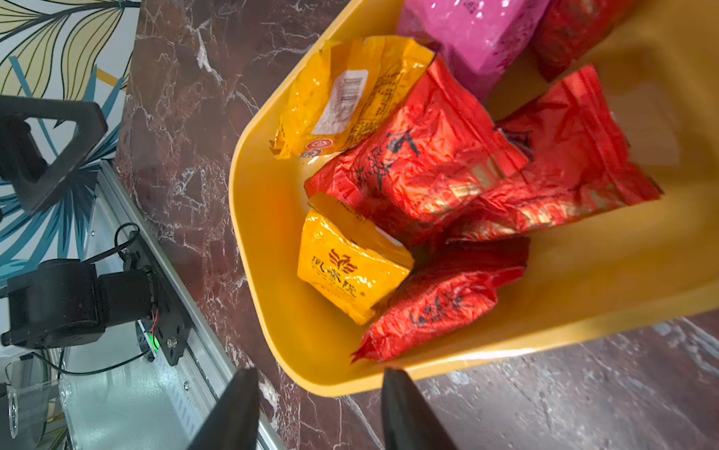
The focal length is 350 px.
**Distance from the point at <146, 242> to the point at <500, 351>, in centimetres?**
~50.6 centimetres

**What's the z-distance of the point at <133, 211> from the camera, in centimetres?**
~51.7 centimetres

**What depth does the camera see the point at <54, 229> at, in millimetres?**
~608 millimetres

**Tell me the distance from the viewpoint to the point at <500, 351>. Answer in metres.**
~0.143 metres

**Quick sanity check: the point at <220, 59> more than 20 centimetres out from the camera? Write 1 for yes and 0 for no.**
1

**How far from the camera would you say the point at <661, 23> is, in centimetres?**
~14.8 centimetres

